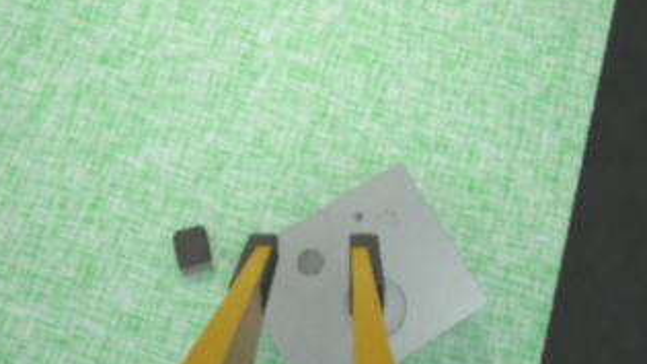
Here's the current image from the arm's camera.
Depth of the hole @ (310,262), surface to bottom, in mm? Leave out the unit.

21

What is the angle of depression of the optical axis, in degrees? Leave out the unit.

83

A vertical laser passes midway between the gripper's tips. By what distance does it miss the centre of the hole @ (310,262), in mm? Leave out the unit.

13

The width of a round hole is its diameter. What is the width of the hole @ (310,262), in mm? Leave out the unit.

22

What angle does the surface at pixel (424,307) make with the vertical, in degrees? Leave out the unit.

90

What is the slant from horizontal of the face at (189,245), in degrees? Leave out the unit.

0

